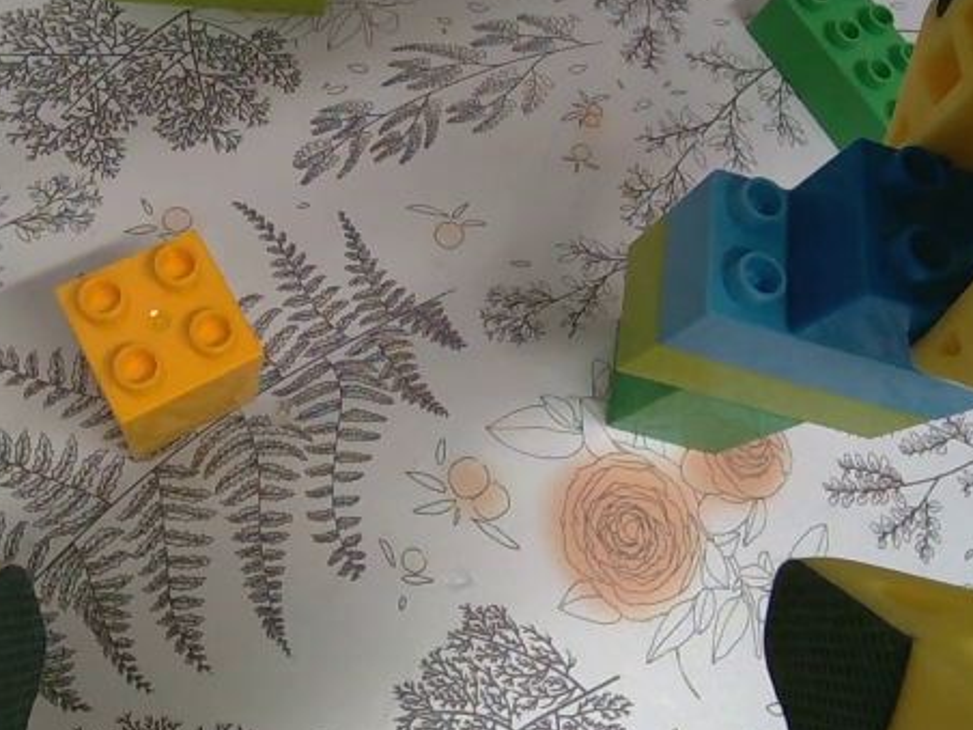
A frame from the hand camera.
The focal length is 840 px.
### Which way would a fan aimed from the orange brick located at (158, 337) at the dark green brick located at (836, 44) push the air, right or left as seen by the camera?
right

### Would pushing the orange brick located at (158, 337) away from the dark green brick located at (836, 44) send it rightward in this image?
no

### A scanner reads this picture one horizontal line at a time, beginning with the bottom line. Which of the dark green brick located at (836, 44) or the orange brick located at (158, 337) does it reach first?
the orange brick

### Sorting the orange brick located at (158, 337) and the dark green brick located at (836, 44) by pixel row counted from the top, smallest first, which ends up first in the list: the orange brick located at (158, 337) or the dark green brick located at (836, 44)?
the dark green brick

